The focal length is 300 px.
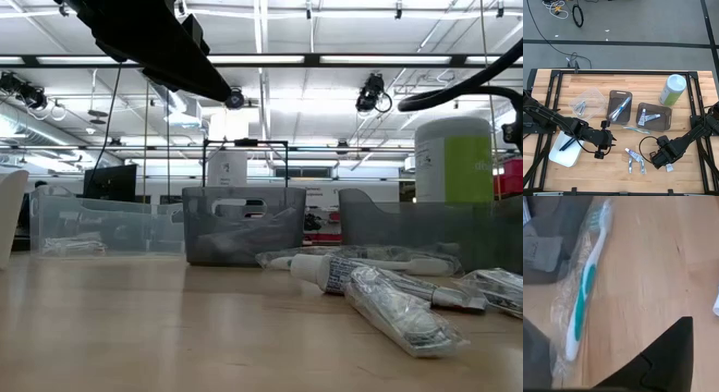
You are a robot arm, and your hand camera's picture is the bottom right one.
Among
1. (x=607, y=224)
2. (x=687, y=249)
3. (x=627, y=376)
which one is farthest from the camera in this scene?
(x=607, y=224)

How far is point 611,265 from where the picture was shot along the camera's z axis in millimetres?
291

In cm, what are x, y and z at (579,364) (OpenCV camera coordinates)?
(-3.1, 5.7, 25.7)

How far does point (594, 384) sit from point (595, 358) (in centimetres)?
2.0

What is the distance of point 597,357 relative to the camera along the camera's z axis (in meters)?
0.255

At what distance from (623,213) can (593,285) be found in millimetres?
86

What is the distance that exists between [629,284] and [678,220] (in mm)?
82

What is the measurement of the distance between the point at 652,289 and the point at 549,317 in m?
0.094

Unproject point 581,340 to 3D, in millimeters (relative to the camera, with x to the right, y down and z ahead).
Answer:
(-31, 39, 266)

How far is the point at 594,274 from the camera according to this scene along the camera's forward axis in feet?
0.956

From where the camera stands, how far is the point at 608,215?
0.312m

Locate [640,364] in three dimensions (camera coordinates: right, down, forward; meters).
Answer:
(0.005, 0.017, 0.072)

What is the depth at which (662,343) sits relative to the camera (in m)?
0.084

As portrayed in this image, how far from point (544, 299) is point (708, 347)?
15.5 centimetres

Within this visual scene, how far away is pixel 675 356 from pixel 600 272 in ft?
0.730

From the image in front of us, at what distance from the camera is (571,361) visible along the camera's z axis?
10.24 inches

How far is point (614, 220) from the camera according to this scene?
1.035 feet

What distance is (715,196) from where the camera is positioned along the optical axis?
0.958 ft

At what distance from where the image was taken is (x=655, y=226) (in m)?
0.297

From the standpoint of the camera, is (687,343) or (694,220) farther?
(694,220)

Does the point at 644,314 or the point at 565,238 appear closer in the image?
the point at 644,314

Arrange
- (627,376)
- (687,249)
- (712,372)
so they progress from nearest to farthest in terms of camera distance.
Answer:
(627,376)
(712,372)
(687,249)

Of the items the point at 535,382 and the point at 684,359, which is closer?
the point at 684,359
